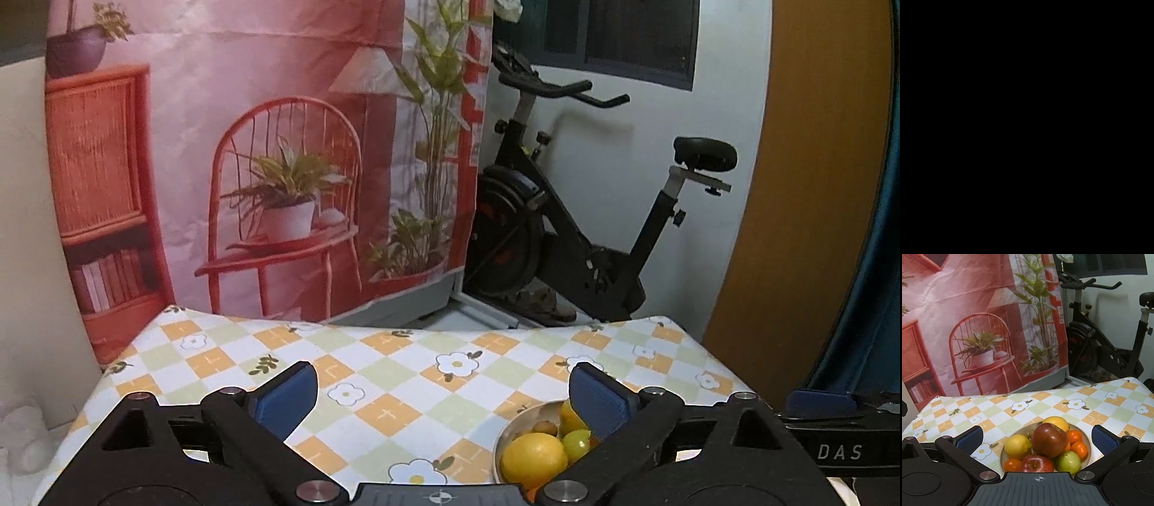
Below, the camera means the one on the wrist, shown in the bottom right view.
How far should the jaws open to grab the dark red apple at column 1050, row 439? 6.4 cm
In this picture, how far from the camera is the green fruit at column 1068, row 461? 27.2 cm
At what distance from the camera does the table at column 1111, row 409 appear? 43.4 cm
What is the depth value of the dark red apple at column 1050, row 439? 26.9 cm
